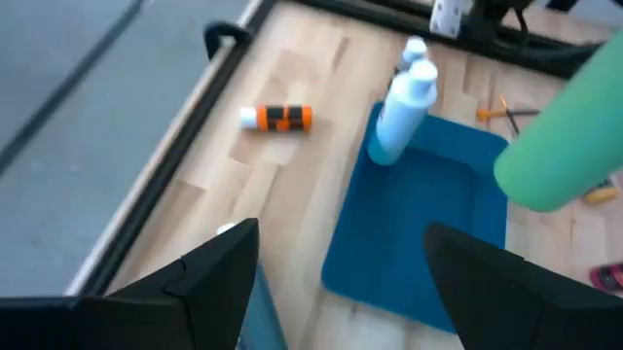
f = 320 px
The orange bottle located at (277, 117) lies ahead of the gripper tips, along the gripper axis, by 34.2 centimeters.
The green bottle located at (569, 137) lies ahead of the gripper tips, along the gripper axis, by 4.2 centimeters.
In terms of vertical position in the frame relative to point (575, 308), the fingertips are further up.
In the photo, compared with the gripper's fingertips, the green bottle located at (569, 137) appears higher.
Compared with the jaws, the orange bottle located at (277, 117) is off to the left.
